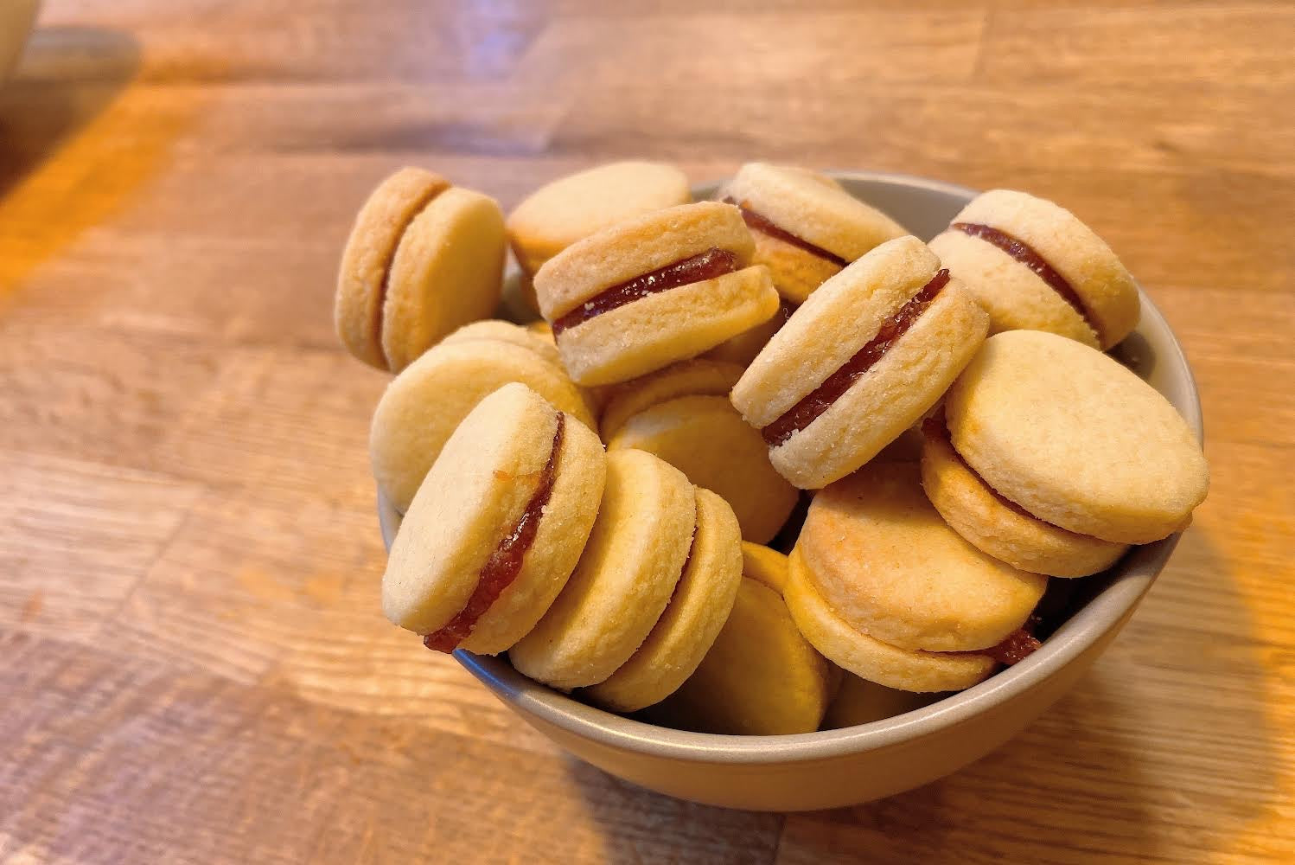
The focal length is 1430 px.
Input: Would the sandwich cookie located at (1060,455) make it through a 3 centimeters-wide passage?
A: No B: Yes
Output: A: No
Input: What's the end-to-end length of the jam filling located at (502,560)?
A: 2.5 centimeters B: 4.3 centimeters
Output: B: 4.3 centimeters
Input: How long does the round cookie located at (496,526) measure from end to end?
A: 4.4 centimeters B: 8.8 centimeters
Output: A: 4.4 centimeters
